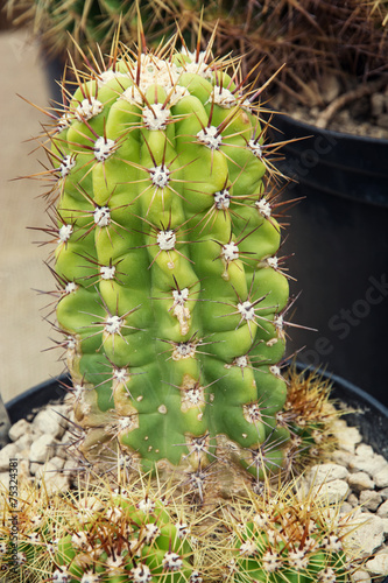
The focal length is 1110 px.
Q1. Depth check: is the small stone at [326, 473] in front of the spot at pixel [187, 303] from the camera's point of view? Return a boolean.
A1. false

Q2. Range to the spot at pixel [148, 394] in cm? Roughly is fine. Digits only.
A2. 29

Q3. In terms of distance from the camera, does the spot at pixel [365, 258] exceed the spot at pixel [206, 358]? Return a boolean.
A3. true

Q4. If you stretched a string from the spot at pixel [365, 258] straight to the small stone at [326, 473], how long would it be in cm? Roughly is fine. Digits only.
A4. 11

